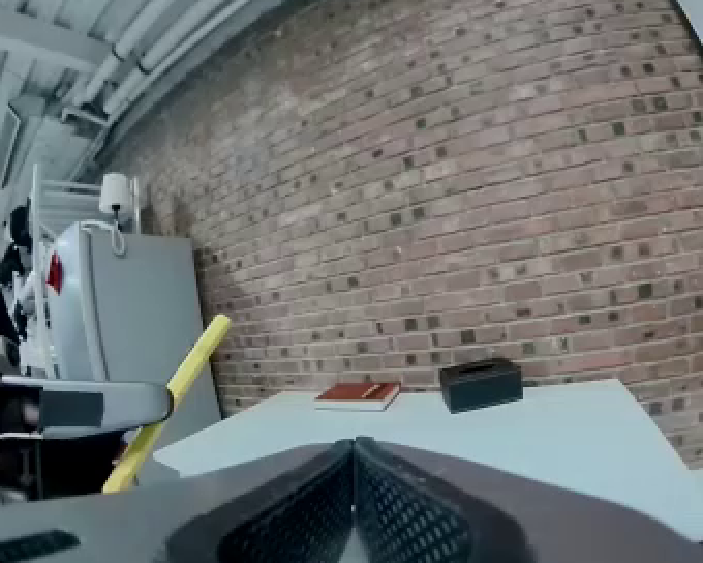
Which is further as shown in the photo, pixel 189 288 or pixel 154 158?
pixel 154 158

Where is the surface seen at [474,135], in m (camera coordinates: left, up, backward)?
(-0.374, 0.447, -0.864)

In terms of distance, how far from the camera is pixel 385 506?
0.083 meters

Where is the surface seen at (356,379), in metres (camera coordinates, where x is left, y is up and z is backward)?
(-0.018, -0.353, -1.090)

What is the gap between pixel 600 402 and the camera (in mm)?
583

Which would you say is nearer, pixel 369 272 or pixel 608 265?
pixel 608 265

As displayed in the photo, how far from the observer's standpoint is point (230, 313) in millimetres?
1377

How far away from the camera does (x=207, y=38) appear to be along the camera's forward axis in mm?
1365

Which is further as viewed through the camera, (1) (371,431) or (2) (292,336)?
(2) (292,336)

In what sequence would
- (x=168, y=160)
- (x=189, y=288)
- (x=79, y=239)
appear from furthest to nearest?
(x=168, y=160), (x=189, y=288), (x=79, y=239)

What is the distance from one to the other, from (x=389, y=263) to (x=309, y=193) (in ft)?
1.373

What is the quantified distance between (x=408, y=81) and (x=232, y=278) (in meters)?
1.069

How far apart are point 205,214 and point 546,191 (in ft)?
4.697

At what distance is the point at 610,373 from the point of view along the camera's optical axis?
70.8 cm

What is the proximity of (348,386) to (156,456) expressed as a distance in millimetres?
642

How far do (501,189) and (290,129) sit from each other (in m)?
0.839

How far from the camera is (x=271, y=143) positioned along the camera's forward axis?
48.31 inches

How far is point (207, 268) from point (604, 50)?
1775 millimetres

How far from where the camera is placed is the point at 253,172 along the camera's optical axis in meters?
1.280

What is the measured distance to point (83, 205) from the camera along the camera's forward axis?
4.935 ft

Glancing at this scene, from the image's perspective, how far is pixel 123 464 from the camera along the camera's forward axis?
6.14 inches

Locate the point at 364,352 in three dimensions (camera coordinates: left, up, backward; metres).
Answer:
(-0.046, -0.249, -1.069)

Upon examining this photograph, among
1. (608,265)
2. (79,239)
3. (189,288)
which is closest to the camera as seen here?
(608,265)
